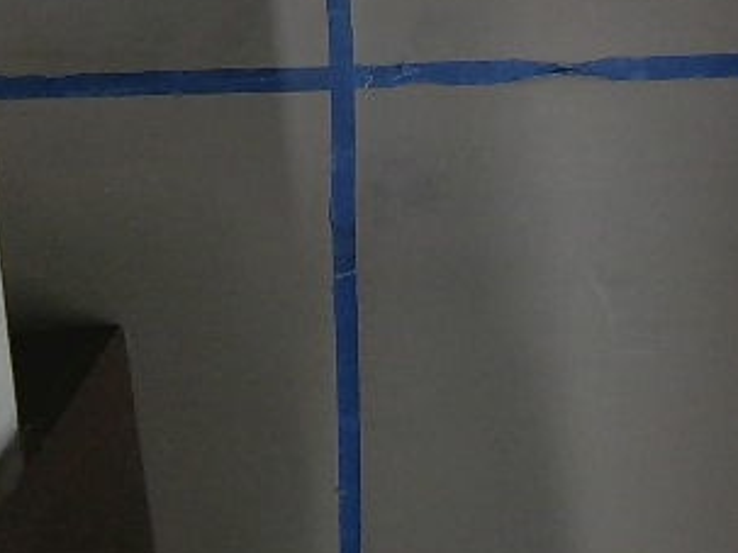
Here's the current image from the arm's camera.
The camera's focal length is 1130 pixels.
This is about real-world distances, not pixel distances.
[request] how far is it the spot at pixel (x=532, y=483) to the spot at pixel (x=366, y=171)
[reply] 16.2 centimetres
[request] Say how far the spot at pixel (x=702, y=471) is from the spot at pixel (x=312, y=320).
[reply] 18.9 centimetres
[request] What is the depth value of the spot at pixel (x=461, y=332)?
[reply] 49.9 centimetres
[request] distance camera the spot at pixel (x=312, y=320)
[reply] 49.5 centimetres
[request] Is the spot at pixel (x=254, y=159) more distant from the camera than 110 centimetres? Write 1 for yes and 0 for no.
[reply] 0
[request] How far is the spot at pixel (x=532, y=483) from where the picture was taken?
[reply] 51.8 centimetres
